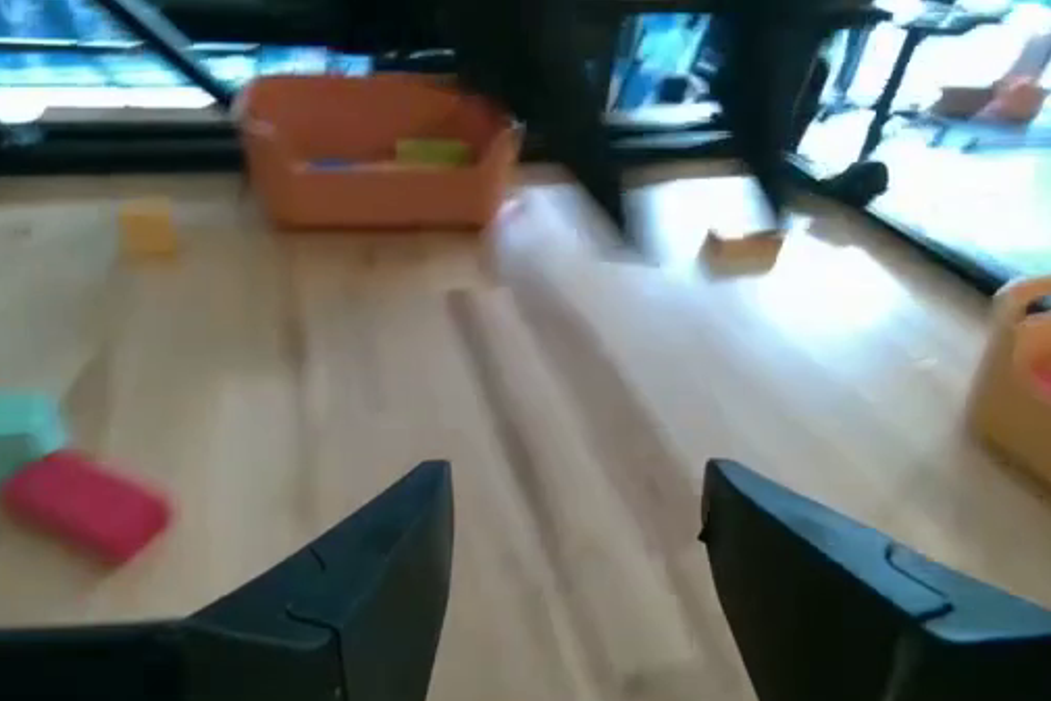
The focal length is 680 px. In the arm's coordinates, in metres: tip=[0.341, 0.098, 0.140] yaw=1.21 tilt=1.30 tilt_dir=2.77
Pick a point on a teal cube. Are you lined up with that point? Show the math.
Teal cube: pixel (13, 425)
Spot straight below the gripper: below the picture
Gap right in the picture ≈ -0.215 m
Gap up in the picture ≈ 0.131 m
Picture right, in the arm's axes = (cos(yaw), sin(yaw)) = (cos(1.21), sin(1.21)) = (0.353, 0.936)
Picture up, in the arm's axes = (-sin(yaw), cos(yaw)) = (-0.936, 0.353)
Move = gap right * picture right + gap up * picture up = -0.215 * (0.353, 0.936) + 0.131 * (-0.936, 0.353) = (-0.199, -0.155) m
Goal = tip + move = (0.341, 0.098) + (-0.199, -0.155) = (0.142, -0.057) m
Length of the move = sqrt((-0.199)^2 + (-0.155)^2) = 0.252 m
Lined up (within 0.02 m)? 0.252 >= 0.02, so no
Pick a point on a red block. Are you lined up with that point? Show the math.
Red block: pixel (73, 498)
Spot straight below the gripper: below the picture
Gap right in the picture ≈ -0.184 m
Gap up in the picture ≈ 0.109 m
Picture right, in the arm's axes = (cos(yaw), sin(yaw)) = (cos(1.21), sin(1.21)) = (0.353, 0.936)
Picture up, in the arm's axes = (-sin(yaw), cos(yaw)) = (-0.936, 0.353)
Move = gap right * picture right + gap up * picture up = -0.184 * (0.353, 0.936) + 0.109 * (-0.936, 0.353) = (-0.167, -0.134) m
Goal = tip + move = (0.341, 0.098) + (-0.167, -0.134) = (0.174, -0.036) m
Length of the move = sqrt((-0.167)^2 + (-0.134)^2) = 0.214 m
Lined up (within 0.02 m)? 0.214 >= 0.02, so no
